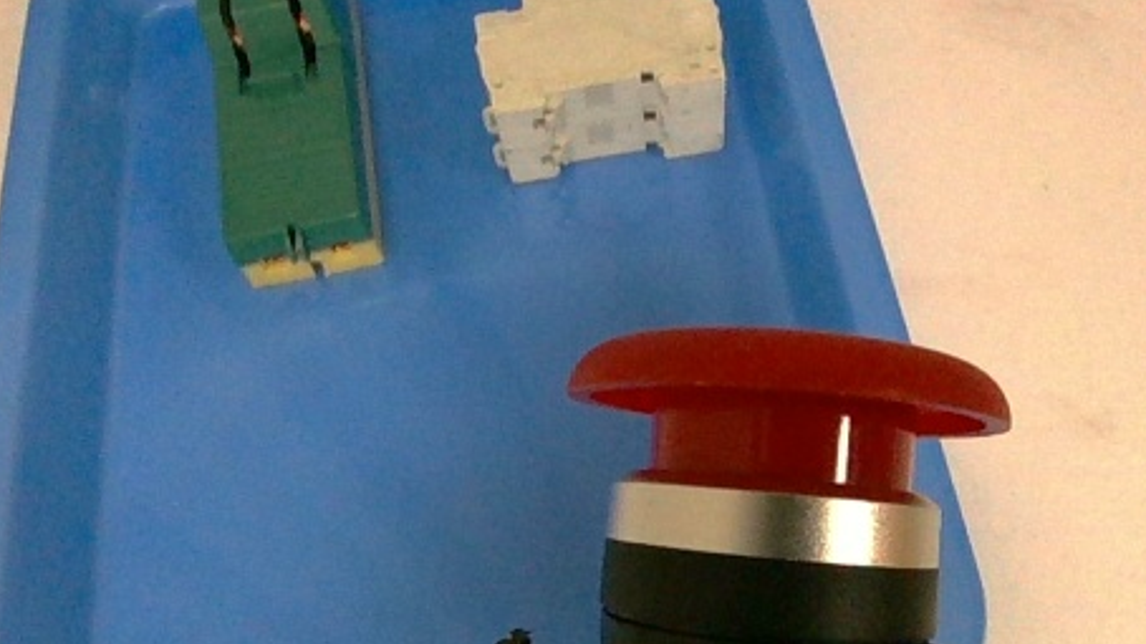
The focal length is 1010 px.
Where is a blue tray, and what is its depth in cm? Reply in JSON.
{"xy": [314, 572], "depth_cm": 28.6}
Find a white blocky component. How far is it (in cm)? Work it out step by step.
Pixel: (596, 71)
Endpoints: (481, 72), (721, 41)
Apparent span = sqrt((721 - 481)^2 + (72 - 41)^2) = 242 px
Actual span: about 7.4 cm
Distance = focal length * actual span / apparent span = 1010 * 7.4 / 242 = 30.9 cm
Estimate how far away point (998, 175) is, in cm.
33.0
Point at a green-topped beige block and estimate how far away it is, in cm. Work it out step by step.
Pixel: (281, 119)
Endpoints: (216, 86), (357, 70)
Apparent span = sqrt((357 - 216)^2 + (86 - 70)^2) = 142 px
Actual span: about 4.4 cm
Distance = focal length * actual span / apparent span = 1010 * 4.4 / 142 = 31.3 cm
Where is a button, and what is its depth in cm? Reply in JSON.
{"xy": [786, 387], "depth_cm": 7.9}
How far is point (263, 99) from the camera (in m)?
0.316
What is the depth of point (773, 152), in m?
0.321
